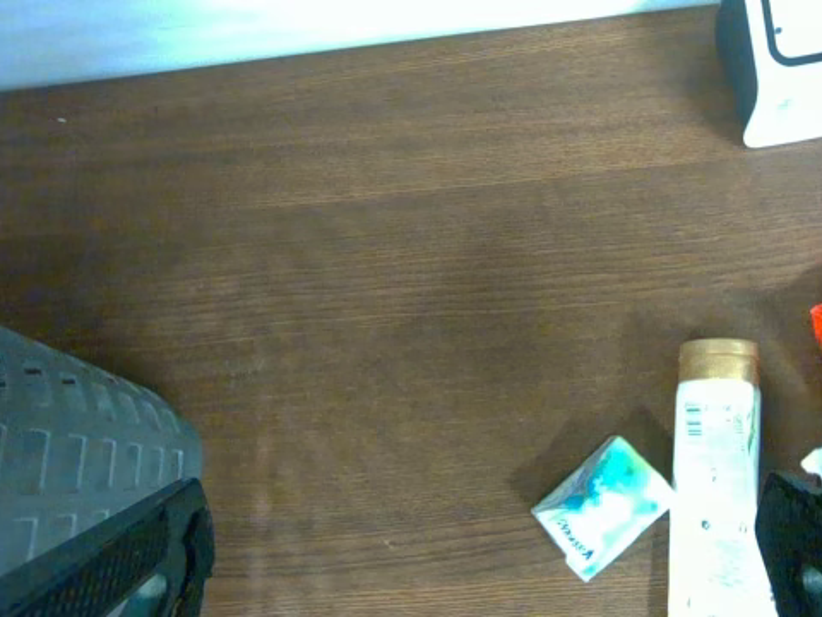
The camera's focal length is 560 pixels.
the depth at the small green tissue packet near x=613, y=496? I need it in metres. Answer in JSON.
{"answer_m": 0.334}
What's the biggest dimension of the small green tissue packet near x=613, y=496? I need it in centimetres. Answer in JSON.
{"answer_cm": 7.3}
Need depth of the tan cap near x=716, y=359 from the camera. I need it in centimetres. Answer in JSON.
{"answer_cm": 35.1}
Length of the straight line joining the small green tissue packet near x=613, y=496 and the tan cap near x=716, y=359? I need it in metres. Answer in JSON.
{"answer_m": 0.107}
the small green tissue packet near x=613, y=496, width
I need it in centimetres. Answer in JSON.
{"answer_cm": 5.2}
